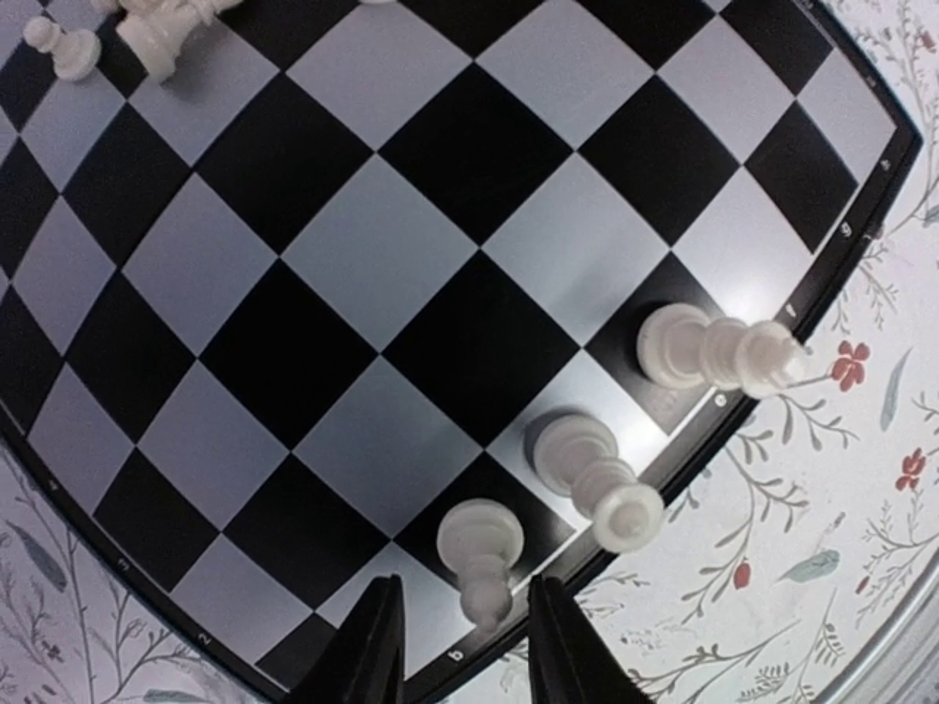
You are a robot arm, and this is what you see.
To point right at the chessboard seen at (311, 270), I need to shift three centimetres to the left and six centimetres up.
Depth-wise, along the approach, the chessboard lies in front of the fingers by four centimetres.
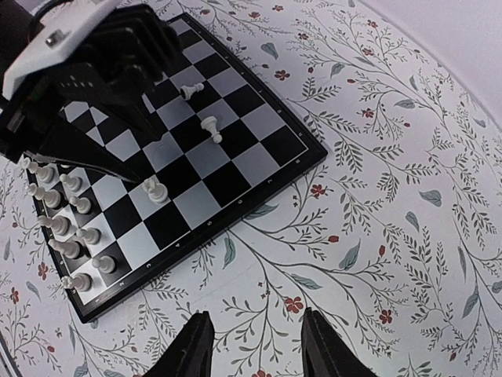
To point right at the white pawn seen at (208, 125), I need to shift four centimetres to the left and four centimetres up.
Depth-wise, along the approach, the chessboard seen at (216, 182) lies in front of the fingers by fifteen centimetres.
